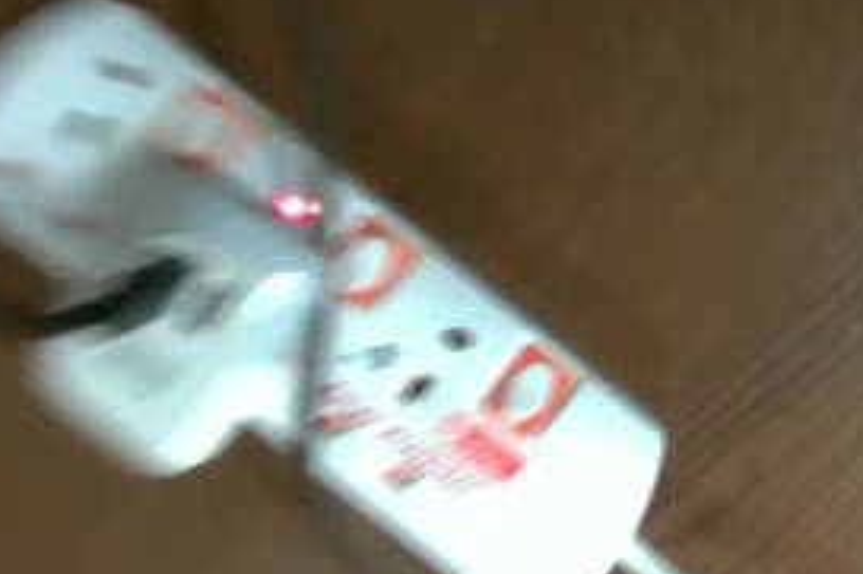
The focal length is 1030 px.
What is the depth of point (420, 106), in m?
0.282
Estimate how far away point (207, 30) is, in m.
0.280
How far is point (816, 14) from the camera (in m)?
0.273
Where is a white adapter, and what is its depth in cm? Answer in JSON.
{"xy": [106, 150], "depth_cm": 26.0}
